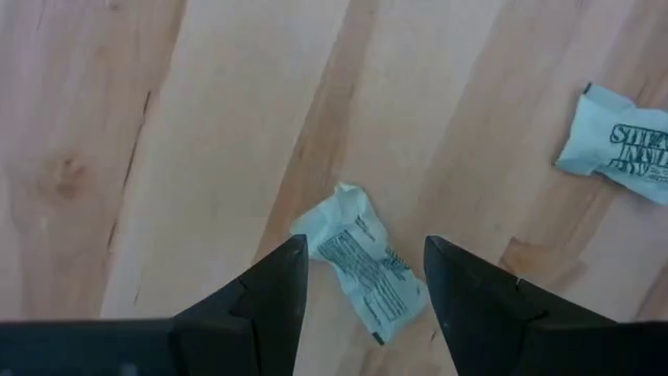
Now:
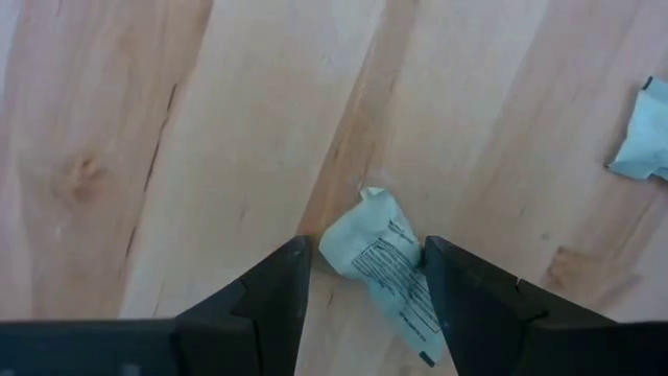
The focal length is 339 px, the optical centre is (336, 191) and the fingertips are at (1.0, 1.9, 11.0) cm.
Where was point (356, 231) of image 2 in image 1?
[324, 222]
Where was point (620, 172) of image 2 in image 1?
[565, 169]
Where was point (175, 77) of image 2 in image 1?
[150, 85]
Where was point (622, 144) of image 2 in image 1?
[566, 143]
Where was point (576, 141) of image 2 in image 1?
[525, 141]
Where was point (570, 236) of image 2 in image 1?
[521, 228]
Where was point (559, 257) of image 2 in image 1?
[512, 247]
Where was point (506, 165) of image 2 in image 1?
[460, 163]
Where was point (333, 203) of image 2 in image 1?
[300, 197]
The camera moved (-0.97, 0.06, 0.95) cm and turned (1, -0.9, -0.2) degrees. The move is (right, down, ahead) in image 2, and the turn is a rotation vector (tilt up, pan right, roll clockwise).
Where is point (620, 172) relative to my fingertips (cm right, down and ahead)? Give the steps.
Same point in image 1: (565, 169)
Lens distortion: small
Without the rotation = (565, 169) rotated by (-1, 0.9, 0.2) degrees = (573, 176)
Parallax in x = 573 - 620 = -47 px
Pixels from centre = 573 - 336 = 237 px
Depth = (focal length * move right - pixels from centre * move ahead) / parallax = (339 * (-0.97) - 237 * 0.95) / (-47) = (-328.83 - 225.15) / (-47) = -553.98 / (-47) = 11.8 cm
Right of the camera = (x - centre x) * depth / focal length = (620 - 336) * 11.8 / 339 = 9.9 cm
Down from the camera = (y - centre y) * depth / focal length = (172 - 191) * 11.8 / 339 = -0.7 cm
From the fingertips = (right, down, depth) - fingertips = (9.9, -0.7, 11.8) - (1.0, 1.9, 11.0) = (8.9, -2.6, 0.8) cm
Is that point where the fingertips would close? no
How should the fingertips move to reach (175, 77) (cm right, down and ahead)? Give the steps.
Same point in image 1: (150, 85)
Lens distortion: small, but the point shifts too little to triangulate reliably
Depth by eye: about 9.1 cm
Right of the camera = (x - centre x) * depth / focal length = (175 - 336) * 9.1 / 339 = -4.3 cm
Down from the camera = (y - centre y) * depth / focal length = (77 - 191) * 9.1 / 339 = -3.1 cm
From the fingertips = (right, down, depth) - fingertips = (-4.3, -3.1, 9.1) - (1.0, 1.9, 11.0) = (-5.3, -5.0, -1.9) cm
Is that point where the fingertips would close? no
